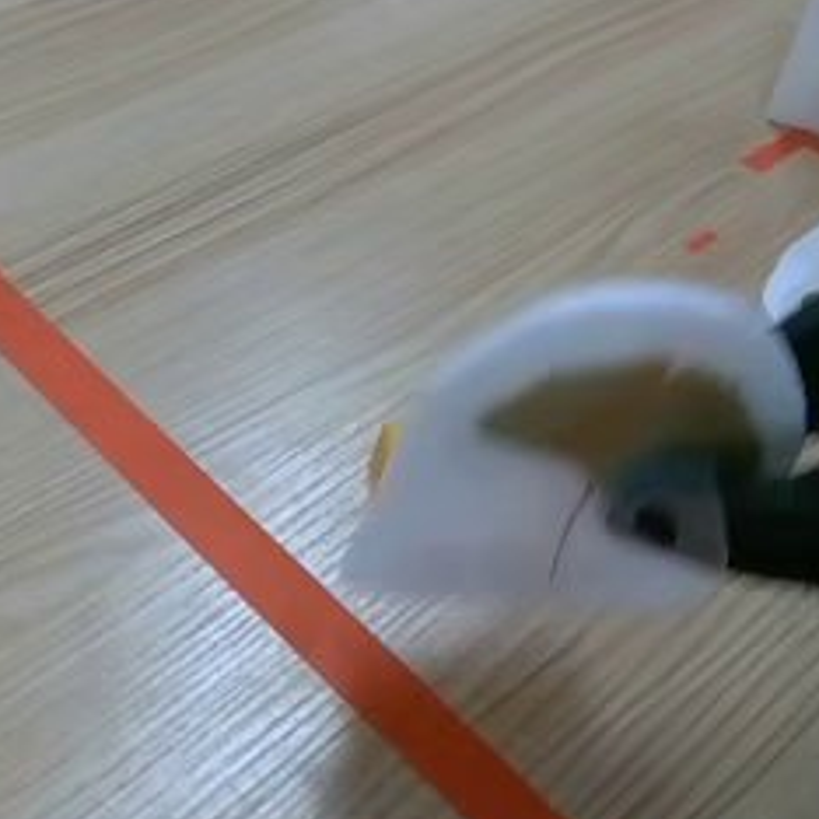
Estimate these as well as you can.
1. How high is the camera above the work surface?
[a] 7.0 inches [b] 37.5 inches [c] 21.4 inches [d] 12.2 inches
d
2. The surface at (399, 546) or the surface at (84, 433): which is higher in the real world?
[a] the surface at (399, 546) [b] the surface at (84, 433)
a
